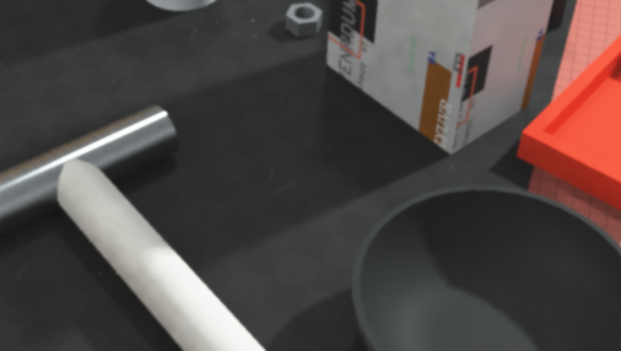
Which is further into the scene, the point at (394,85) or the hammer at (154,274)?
The point at (394,85).

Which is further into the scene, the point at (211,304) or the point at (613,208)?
The point at (613,208).

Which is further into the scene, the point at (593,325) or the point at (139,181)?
The point at (139,181).

